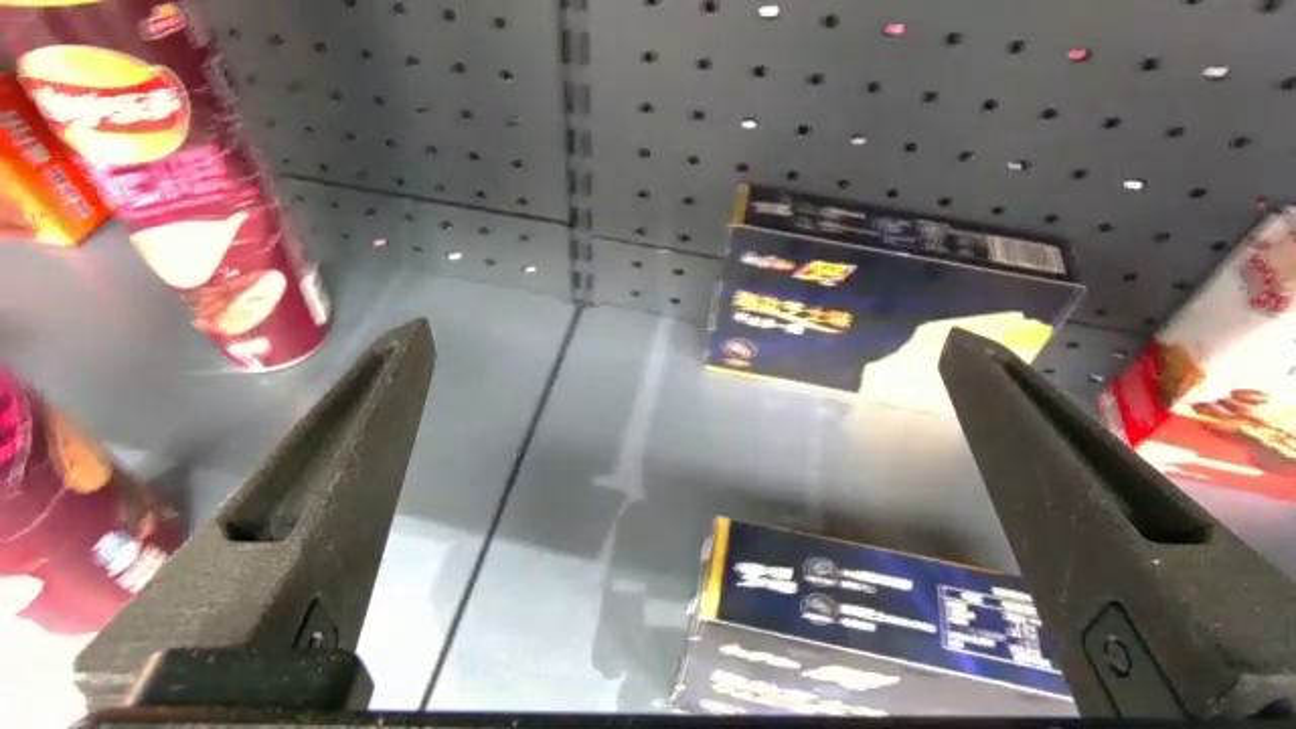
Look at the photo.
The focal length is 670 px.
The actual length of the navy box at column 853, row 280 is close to 155 mm.
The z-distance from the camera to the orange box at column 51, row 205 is 414 mm.
